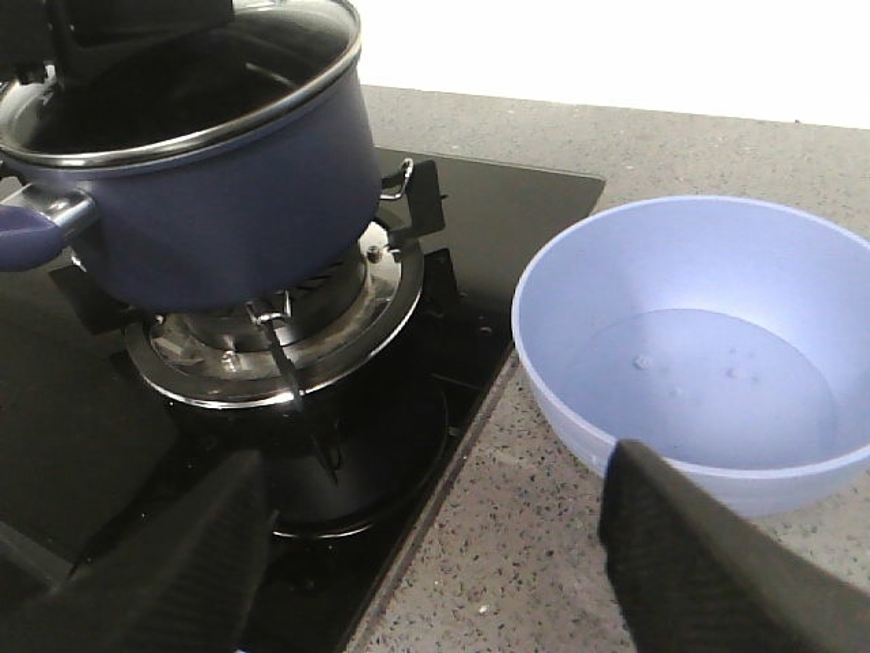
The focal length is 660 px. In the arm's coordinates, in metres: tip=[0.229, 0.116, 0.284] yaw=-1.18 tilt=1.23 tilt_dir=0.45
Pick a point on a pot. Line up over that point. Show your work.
Pot: pixel (207, 173)
Spot straight below the gripper: below the picture
Error right in the picture: about -0.090 m
Error up in the picture: about 0.164 m
Picture right, in the arm's axes = (cos(yaw), sin(yaw)) = (cos(-1.18), sin(-1.18)) = (0.381, -0.925)
Picture up, in the arm's axes = (-sin(yaw), cos(yaw)) = (0.925, 0.381)
Move = error right * picture right + error up * picture up = -0.090 * (0.381, -0.925) + 0.164 * (0.925, 0.381) = (0.117, 0.146) m
New position = tip + move = (0.229, 0.116) + (0.117, 0.146) = (0.346, 0.262) m
Length of the move = sqrt(0.117^2 + 0.146^2) = 0.187 m
Lined up to begin with (within 0.02 m)? 0.187 >= 0.02, so no
